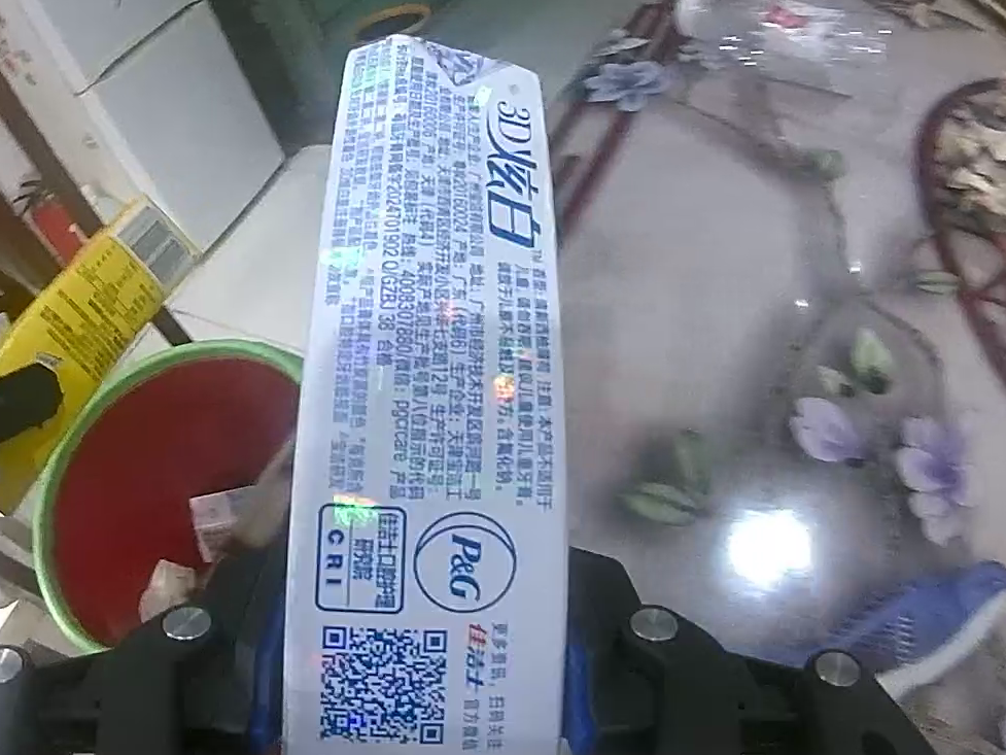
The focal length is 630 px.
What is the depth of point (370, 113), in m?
0.102
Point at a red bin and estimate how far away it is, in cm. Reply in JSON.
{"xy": [147, 469], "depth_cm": 49.1}
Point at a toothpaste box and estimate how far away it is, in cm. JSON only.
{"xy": [425, 399], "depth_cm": 8.8}
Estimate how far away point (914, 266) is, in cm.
23.6
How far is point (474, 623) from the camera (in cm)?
7.8
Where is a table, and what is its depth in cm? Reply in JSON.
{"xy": [774, 460], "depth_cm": 20.9}
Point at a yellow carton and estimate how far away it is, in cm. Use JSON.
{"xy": [85, 315], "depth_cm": 20.4}
